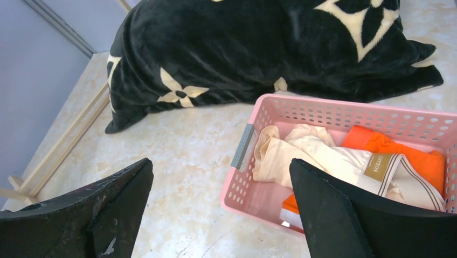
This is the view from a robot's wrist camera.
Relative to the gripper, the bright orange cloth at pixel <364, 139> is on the right.
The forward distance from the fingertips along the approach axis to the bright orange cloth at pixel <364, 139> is 143 mm.
